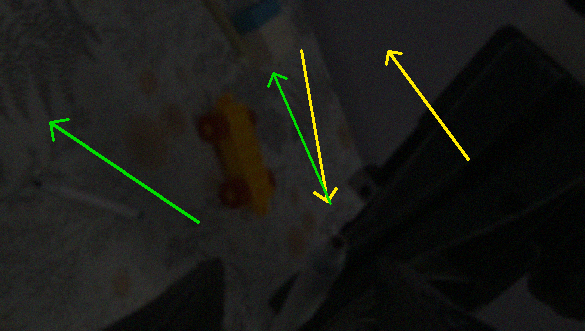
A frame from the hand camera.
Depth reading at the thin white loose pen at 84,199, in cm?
38.6

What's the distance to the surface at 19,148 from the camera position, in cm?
36.2

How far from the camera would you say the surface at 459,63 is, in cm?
71.6

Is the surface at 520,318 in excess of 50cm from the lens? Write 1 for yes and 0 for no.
1

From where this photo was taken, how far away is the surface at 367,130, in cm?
80.5

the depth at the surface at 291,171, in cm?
62.9

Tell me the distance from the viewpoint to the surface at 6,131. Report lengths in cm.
35.7

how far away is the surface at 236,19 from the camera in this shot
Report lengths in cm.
58.9

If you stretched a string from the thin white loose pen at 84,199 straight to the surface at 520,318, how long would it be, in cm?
66.7

